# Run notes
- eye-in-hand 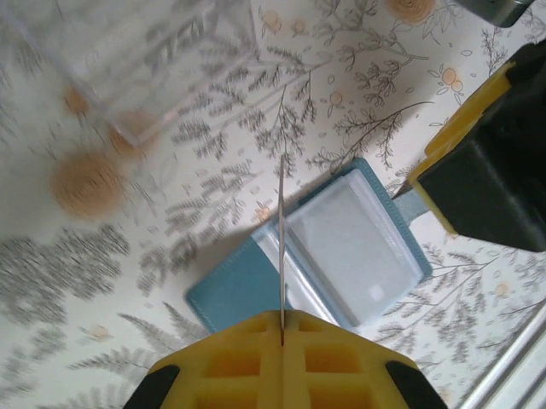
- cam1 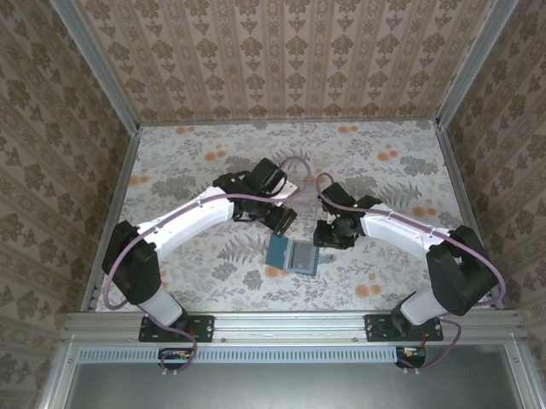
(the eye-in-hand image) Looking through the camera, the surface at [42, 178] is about 200 millimetres away.
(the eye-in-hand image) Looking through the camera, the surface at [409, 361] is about 63 millimetres away.
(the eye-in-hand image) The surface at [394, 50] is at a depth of 242 millimetres.
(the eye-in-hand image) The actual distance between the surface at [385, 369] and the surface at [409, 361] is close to 6 millimetres.
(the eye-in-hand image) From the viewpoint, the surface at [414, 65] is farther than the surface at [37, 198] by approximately 46 millimetres.
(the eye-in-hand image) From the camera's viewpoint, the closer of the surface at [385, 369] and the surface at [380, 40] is the surface at [385, 369].
